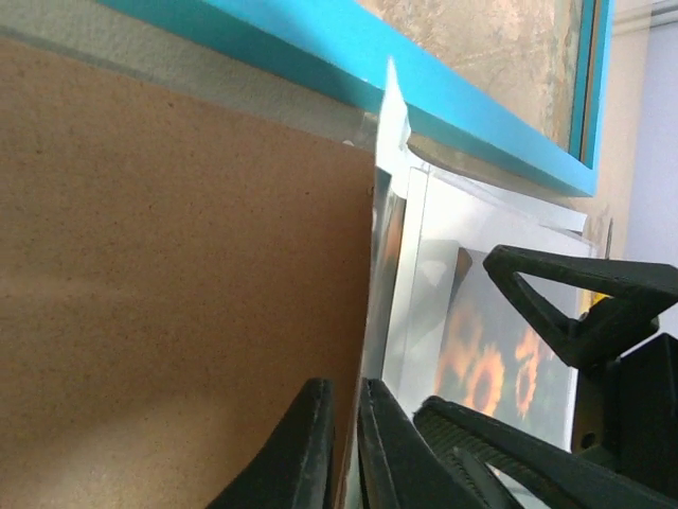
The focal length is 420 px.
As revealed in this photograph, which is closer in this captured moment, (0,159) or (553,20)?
(0,159)

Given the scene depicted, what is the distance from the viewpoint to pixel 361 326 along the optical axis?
0.152 metres

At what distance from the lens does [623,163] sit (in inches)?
21.20

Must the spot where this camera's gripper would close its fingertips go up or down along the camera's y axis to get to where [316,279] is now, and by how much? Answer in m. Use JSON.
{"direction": "up", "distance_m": 0.026}

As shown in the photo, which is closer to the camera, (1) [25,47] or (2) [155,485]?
(1) [25,47]

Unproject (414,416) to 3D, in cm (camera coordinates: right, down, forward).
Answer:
(2.4, 5.2, 13.4)

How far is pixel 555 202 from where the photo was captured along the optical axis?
0.325 metres

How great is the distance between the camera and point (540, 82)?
281 millimetres

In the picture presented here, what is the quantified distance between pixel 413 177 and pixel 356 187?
0.037m

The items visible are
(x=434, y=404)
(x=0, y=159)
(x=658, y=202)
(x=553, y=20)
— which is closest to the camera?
(x=0, y=159)

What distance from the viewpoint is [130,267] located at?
9.0 centimetres

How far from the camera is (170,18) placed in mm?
88

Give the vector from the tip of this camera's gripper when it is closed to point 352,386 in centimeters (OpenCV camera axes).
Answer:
(0.3, 1.4, 5.6)

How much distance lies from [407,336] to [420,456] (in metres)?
0.116

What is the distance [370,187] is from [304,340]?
5.9cm

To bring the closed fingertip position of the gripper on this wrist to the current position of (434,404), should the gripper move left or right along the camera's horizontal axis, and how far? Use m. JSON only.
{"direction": "right", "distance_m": 0.028}

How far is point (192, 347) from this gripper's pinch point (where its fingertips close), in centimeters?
4.0

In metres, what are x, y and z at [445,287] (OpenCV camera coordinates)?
(0.049, 0.015, 0.195)

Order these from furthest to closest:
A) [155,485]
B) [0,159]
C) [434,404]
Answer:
[434,404] → [155,485] → [0,159]

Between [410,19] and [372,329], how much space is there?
0.405ft

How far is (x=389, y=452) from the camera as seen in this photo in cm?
6.1

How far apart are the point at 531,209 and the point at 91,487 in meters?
0.269

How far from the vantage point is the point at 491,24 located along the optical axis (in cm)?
21.8

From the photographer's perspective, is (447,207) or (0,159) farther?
(447,207)

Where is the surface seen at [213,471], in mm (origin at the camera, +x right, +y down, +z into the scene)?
(-34, 58, 110)

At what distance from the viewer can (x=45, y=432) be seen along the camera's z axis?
82 mm

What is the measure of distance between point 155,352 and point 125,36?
7.0 cm
